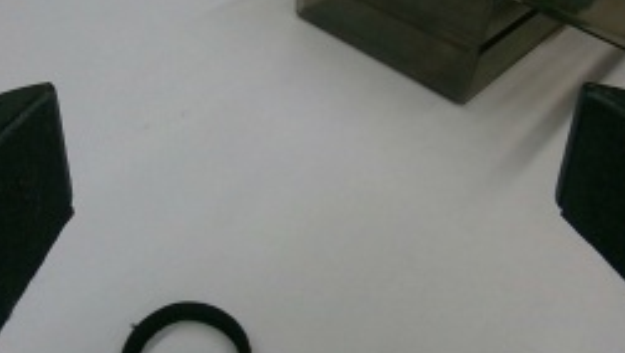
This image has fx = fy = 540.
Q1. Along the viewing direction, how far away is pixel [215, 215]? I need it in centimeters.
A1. 24.8

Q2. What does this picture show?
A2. It shows a pale surface seen between two dark gripper fingers, with a dark see-through boxy object at the top and part of a black ring at the bottom.

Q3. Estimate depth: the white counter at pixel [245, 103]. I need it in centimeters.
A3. 30.3

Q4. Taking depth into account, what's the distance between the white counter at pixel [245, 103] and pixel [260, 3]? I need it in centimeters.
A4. 11.0

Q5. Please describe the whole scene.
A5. A pale, plain surface fills most of the view, with dark gripper fingers reaching in from the left and right edges. A dark, see-through boxy object sits at the top, towards the right. Part of a black ring shows at the bottom, left of the middle.

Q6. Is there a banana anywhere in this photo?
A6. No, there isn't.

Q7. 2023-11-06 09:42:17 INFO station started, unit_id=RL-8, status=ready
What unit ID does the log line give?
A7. The unit ID in the log line is RL-8.

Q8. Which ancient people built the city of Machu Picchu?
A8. Machu Picchu was built by the Inca.

